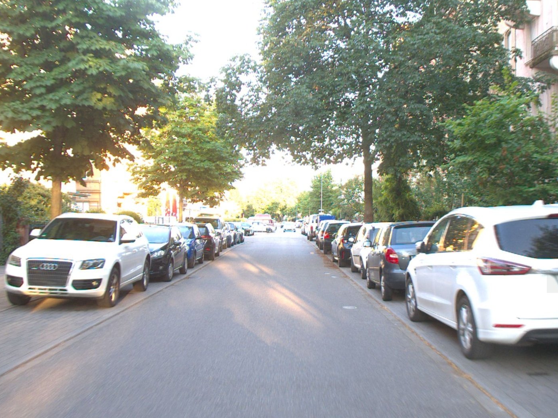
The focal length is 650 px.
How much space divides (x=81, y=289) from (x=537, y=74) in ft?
74.3

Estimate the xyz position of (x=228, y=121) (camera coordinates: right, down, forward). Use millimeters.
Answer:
(-2387, -3914, 30477)

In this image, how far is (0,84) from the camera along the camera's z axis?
1654cm

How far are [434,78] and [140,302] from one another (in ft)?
47.6

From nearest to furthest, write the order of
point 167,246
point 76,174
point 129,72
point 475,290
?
1. point 475,290
2. point 129,72
3. point 76,174
4. point 167,246

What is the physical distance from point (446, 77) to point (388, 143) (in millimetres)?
4184

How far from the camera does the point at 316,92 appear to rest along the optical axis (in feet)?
84.0

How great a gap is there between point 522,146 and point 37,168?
1175 cm

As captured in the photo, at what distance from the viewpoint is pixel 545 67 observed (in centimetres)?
2718

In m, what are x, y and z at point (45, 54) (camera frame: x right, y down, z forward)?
(-5.45, -3.45, 15.31)

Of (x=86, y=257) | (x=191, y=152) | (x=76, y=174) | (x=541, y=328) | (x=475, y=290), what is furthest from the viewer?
(x=191, y=152)

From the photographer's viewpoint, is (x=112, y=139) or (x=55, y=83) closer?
(x=55, y=83)

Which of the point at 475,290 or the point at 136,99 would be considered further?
the point at 136,99

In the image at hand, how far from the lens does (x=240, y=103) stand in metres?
24.9

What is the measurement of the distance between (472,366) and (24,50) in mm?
13280

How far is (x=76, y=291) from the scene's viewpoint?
11293 mm

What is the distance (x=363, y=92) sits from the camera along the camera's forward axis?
2217cm

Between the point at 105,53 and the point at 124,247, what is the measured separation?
4078 mm

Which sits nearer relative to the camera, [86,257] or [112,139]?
[86,257]

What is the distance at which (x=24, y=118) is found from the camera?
529 inches

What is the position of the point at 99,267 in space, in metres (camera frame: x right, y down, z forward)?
(-3.18, 0.99, 11.60)

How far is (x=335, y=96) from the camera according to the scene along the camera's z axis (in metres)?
24.9

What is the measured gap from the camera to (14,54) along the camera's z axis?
57.2 ft
